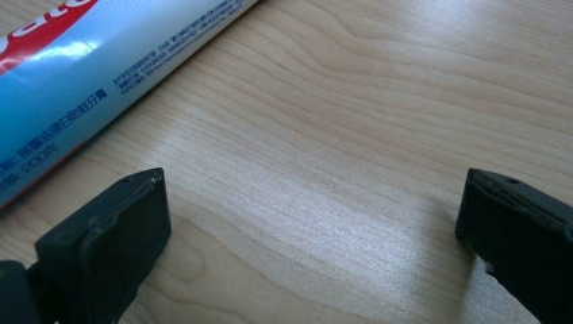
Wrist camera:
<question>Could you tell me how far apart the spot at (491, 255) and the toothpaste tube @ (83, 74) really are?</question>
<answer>129 mm</answer>
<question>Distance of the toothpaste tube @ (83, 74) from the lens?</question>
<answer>93 mm</answer>
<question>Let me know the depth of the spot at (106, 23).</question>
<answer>97 mm</answer>
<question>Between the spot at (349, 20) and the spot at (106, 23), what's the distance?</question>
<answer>104 mm</answer>
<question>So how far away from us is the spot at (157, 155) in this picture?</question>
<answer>110 mm</answer>
